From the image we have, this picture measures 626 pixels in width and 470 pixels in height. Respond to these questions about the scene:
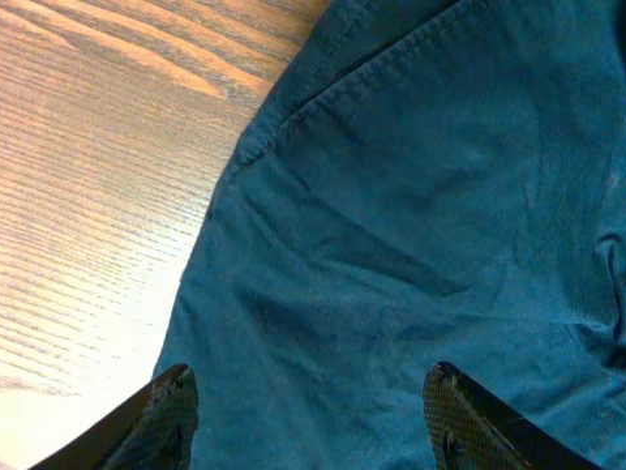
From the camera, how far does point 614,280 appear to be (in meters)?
0.24

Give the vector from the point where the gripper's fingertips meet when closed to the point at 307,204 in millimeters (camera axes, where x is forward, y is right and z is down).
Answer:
(126, -2, -50)

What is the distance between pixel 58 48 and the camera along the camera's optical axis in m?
0.20

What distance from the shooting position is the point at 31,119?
211 millimetres

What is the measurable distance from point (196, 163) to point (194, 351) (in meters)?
0.10

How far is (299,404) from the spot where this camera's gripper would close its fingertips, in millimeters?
160

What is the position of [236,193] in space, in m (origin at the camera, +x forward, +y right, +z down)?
(0.217, -0.039, -0.021)

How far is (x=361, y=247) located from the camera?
0.23 metres

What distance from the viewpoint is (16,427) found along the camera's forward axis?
245 millimetres

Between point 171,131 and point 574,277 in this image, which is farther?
point 574,277

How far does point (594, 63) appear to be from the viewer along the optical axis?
0.21 metres

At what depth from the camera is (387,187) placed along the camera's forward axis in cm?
22.4

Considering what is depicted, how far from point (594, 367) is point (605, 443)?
0.05 meters

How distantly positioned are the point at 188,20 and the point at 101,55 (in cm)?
4.6

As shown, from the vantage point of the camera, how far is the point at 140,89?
210 millimetres

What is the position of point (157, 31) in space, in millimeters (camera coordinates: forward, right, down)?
(205, -76, -99)

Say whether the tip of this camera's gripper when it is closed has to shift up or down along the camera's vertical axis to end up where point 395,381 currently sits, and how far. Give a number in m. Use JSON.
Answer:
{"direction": "down", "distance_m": 0.051}

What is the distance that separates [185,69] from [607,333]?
27.4cm

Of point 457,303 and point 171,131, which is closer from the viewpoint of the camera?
point 171,131

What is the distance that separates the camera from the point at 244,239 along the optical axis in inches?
8.72

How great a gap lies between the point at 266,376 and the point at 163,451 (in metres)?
0.17

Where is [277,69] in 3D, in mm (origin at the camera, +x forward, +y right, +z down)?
(210, -18, -82)

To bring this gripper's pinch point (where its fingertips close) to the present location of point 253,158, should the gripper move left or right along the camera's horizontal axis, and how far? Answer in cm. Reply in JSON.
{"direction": "left", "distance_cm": 2.9}

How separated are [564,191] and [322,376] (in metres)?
0.17
